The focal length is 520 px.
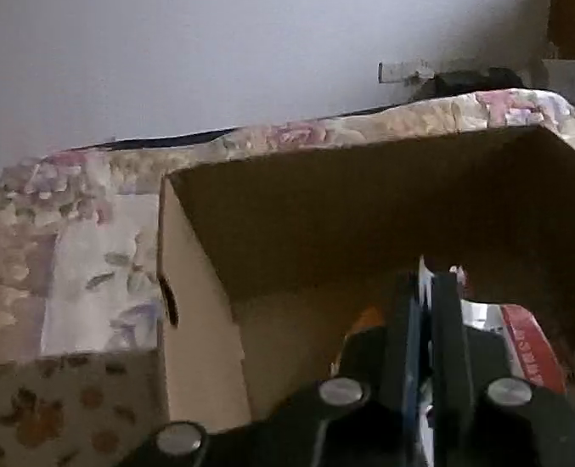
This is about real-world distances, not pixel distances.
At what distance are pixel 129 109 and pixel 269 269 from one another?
166.5 cm

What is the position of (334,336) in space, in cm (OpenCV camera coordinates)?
(3.3, 7.9, 39.5)

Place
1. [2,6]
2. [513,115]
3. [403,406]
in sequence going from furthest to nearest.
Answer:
1. [2,6]
2. [513,115]
3. [403,406]

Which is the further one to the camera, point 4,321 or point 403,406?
point 4,321

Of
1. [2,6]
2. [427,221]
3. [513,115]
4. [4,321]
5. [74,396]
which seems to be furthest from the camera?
[2,6]

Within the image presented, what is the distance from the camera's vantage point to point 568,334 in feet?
1.190

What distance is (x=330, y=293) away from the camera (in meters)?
0.433

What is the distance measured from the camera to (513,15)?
1884 millimetres

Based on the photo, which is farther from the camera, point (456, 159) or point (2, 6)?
point (2, 6)

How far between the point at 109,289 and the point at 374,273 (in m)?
0.533

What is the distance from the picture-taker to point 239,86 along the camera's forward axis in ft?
6.308

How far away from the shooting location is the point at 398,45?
1.914 m

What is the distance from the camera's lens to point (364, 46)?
74.65 inches

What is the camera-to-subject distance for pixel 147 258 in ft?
2.955

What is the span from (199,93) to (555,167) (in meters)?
1.700

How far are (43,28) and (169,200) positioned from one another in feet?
5.561

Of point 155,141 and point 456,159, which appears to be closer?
point 456,159

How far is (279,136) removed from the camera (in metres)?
1.204

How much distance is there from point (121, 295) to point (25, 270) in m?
0.184

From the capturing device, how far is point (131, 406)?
1.177 ft

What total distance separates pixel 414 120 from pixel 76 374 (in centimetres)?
99.3

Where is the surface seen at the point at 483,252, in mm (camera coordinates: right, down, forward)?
(177, 20, 451)

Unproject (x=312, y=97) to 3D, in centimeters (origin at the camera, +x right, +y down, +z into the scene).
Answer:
(9.1, -52.8, 199.3)
